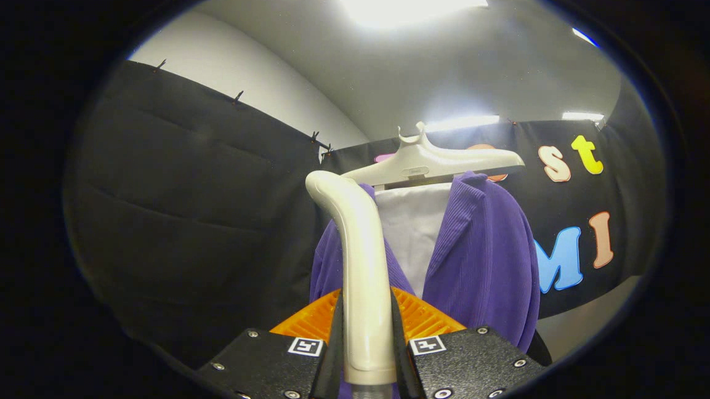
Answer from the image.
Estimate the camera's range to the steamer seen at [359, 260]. about 0.118 meters
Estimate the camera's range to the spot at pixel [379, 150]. about 1.109 meters
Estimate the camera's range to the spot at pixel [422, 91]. about 2.132 meters
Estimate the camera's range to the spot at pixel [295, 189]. about 1.021 meters
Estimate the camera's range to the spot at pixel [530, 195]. about 0.627 meters
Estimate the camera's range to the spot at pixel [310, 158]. about 1.204 meters
